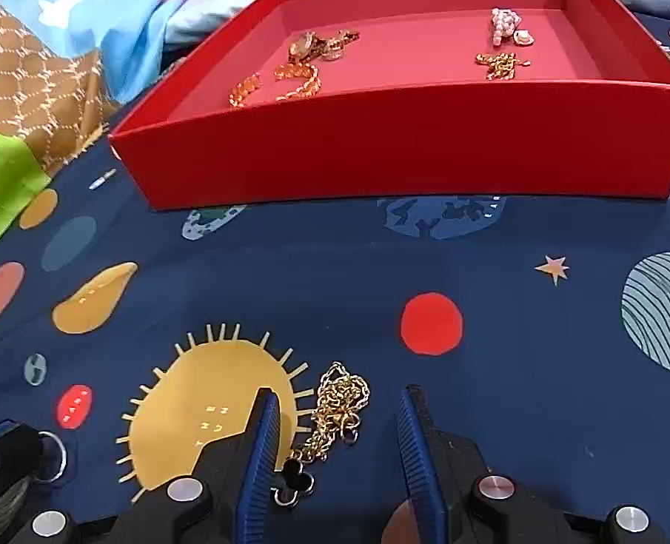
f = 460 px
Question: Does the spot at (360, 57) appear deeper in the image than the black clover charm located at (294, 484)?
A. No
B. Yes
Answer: B

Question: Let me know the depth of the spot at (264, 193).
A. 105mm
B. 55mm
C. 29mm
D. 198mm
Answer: D

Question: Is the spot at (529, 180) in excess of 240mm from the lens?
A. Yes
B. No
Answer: B

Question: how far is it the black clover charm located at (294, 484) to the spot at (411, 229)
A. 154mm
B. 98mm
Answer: B

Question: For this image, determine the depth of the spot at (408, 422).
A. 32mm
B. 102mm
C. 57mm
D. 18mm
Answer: B

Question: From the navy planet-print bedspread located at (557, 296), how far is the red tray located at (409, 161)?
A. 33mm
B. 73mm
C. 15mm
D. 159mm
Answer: B

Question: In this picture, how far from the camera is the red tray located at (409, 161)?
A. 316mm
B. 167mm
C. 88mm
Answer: B

